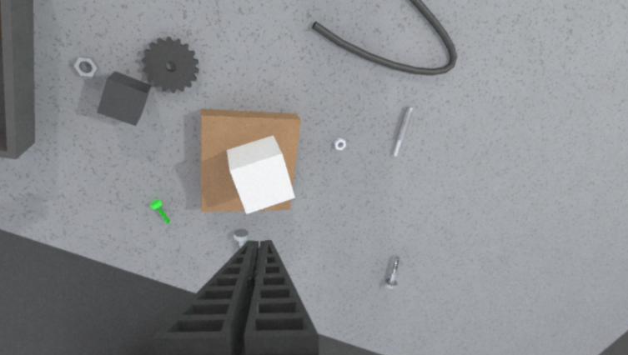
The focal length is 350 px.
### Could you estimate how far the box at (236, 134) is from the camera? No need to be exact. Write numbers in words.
Twenty-nine centimetres.

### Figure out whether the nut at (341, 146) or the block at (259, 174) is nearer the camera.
The block.

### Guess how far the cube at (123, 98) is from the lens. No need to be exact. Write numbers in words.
Twenty-five centimetres.

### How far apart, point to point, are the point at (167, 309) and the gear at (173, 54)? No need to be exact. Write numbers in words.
One hundred twenty-seven centimetres.

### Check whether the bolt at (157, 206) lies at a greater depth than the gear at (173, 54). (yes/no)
Yes.

